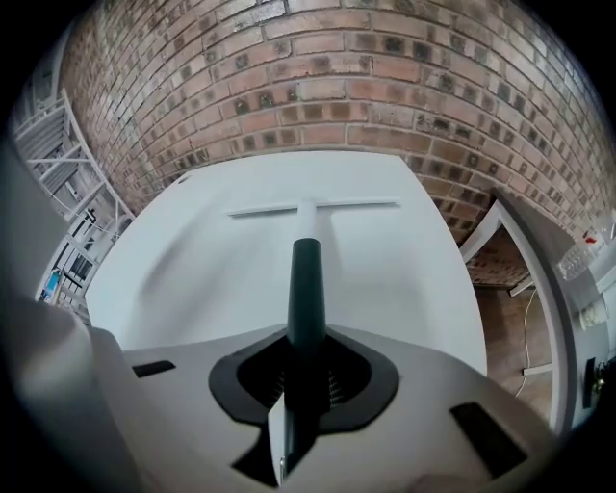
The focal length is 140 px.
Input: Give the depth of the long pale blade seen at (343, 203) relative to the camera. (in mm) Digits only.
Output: 208
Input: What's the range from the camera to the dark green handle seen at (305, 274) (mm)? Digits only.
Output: 105
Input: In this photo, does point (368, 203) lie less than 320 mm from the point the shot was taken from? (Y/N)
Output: Y
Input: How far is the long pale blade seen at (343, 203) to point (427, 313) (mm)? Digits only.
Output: 175
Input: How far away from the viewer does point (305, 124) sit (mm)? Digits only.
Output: 324
